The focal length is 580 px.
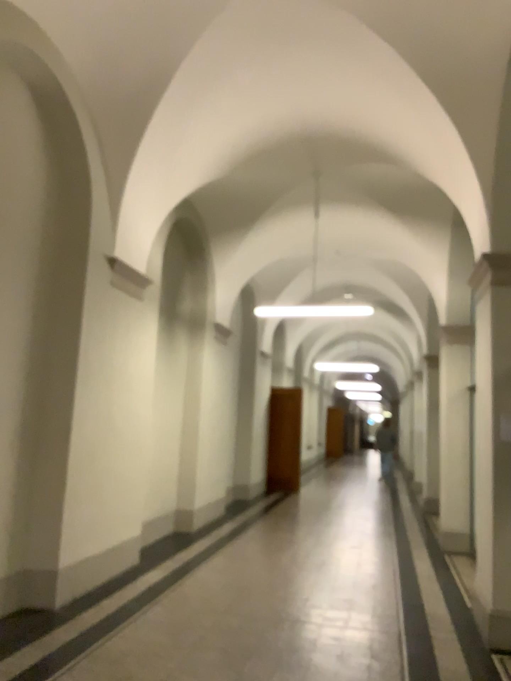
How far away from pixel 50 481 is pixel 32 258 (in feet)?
6.06

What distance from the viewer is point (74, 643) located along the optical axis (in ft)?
13.0

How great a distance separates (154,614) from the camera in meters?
4.61

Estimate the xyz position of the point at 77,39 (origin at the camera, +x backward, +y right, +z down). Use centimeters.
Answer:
(-450, -139, -231)

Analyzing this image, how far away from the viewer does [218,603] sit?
4910 millimetres

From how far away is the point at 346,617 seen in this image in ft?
15.5

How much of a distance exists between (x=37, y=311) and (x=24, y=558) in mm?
2001

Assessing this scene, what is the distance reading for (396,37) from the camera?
455 cm

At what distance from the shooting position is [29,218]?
187 inches

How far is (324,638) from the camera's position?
14.2ft

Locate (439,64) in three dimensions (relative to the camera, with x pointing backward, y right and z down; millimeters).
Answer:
(-4496, 1412, -2126)

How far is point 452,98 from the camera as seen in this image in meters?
4.66

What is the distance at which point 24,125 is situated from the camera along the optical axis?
4.62 meters

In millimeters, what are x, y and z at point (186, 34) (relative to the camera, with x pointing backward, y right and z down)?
(-4891, -592, -2559)

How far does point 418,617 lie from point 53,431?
334 cm
